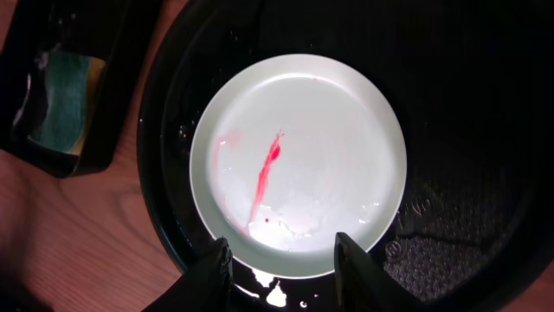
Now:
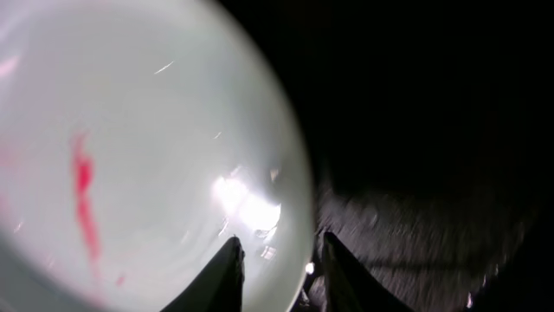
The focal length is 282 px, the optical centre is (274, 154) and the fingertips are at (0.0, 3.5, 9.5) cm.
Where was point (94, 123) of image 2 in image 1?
[290, 131]
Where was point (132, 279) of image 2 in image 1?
[272, 221]
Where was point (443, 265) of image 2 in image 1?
[466, 243]
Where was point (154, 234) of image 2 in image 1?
[299, 195]
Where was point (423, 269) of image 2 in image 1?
[455, 244]
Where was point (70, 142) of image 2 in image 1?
[274, 136]
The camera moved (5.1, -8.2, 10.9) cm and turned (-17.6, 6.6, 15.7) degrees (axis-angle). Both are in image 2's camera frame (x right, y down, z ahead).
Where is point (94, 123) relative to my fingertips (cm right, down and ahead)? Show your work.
Match in image 1: (290, 131)
Lens distortion: small
Without the rotation = (290, 131) rotated by (17.6, -6.6, -15.7) degrees = (238, 40)
Disparity in x = 238 − 94 = 144 px
Pixels from centre = 238 − 274 = -36 px
Depth = (focal length × move right − pixels from centre × move ahead) ÷ disparity = (282 × 5.1 − (-36) × 10.9) ÷ 144 = (1438.2 − (-392.4)) ÷ 144 = 1830.6 ÷ 144 = 12.7 cm
Right of the camera = (x − centre x) × depth ÷ focal length = (94 − 274) × 12.7 ÷ 282 = -8.1 cm
Down from the camera = (y − centre y) × depth ÷ focal length = (123 − 154) × 12.7 ÷ 282 = -1.4 cm
From the fingertips = (right, down, depth) − fingertips = (-8.1, -1.4, 12.7) − (0.0, 3.5, 9.5) = (-8.1, -4.9, 3.2) cm
If I closed now, would that point be between the fingertips? no
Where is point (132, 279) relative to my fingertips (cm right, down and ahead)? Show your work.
Match in image 1: (272, 221)
Lens distortion: small
Without the rotation = (272, 221) rotated by (17.6, -6.6, -15.7) degrees = (246, 137)
Disparity in y = 137 − 279 = -142 px
Pixels from centre = 137 − 154 = -17 px
Depth = (focal length × move down − pixels from centre × move ahead) ÷ disparity = (282 × (-8.2) − (-17) × 10.9) ÷ (-142) = (-2312.4 − (-185.3)) ÷ (-142) = -2127.1 ÷ (-142) = 15.0 cm
Right of the camera = (x − centre x) × depth ÷ focal length = (132 − 274) × 15.0 ÷ 282 = -7.6 cm
Down from the camera = (y − centre y) × depth ÷ focal length = (279 − 154) × 15.0 ÷ 282 = 6.6 cm
From the fingertips = (right, down, depth) − fingertips = (-7.6, 6.6, 15.0) − (0.0, 3.5, 9.5) = (-7.6, 3.1, 5.5) cm
If I closed now, would that point be between the fingertips? no
